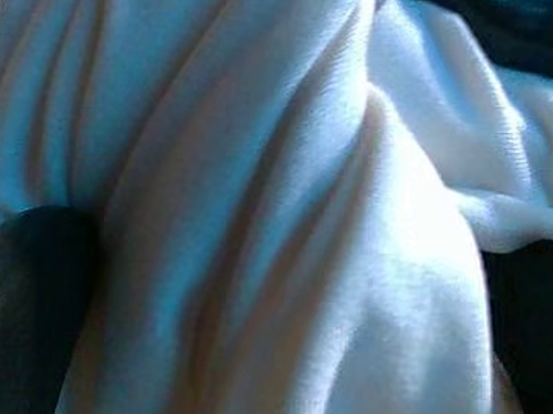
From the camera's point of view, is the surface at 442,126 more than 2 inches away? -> yes
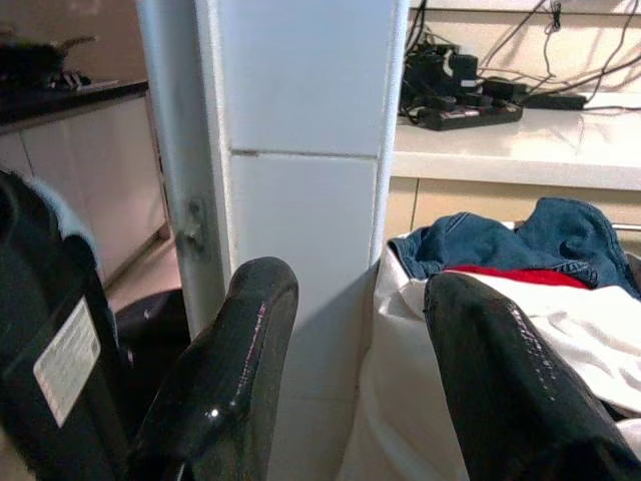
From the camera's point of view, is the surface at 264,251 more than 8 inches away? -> yes
